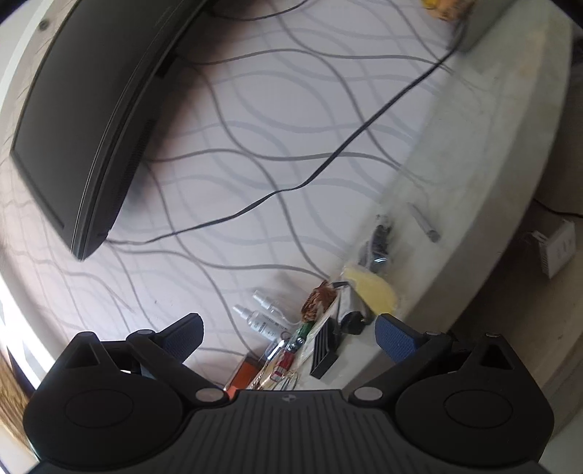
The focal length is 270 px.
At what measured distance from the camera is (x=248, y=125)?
0.50 m

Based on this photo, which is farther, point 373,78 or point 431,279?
point 373,78

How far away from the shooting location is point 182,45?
0.39 meters

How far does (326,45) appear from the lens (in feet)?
1.42

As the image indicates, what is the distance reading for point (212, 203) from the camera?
1.805 feet

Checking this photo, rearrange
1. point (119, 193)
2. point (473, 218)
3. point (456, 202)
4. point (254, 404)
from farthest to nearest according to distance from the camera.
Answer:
point (119, 193), point (456, 202), point (473, 218), point (254, 404)

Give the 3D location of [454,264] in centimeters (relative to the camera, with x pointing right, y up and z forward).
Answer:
(9.6, -0.7, 13.9)

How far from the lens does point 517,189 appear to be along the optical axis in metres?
0.12

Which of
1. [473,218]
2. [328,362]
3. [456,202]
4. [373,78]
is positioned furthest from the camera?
[373,78]

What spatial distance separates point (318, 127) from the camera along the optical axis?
47.2cm

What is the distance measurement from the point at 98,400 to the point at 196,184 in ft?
1.83

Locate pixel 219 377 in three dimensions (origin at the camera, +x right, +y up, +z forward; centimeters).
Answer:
(-18.7, -32.6, 65.1)

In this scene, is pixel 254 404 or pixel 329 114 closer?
pixel 254 404

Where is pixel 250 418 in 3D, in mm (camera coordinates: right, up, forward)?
(-9, -36, 51)

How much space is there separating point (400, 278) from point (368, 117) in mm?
377

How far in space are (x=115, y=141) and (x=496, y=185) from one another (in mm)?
577

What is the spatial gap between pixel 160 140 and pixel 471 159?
2.008 feet

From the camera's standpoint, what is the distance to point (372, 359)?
15.9 cm

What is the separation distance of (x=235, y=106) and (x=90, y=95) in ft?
1.13

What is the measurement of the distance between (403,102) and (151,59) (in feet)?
1.58

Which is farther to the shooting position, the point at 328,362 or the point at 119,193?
the point at 119,193

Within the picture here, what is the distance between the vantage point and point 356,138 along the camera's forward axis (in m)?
0.46

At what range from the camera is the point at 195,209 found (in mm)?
561
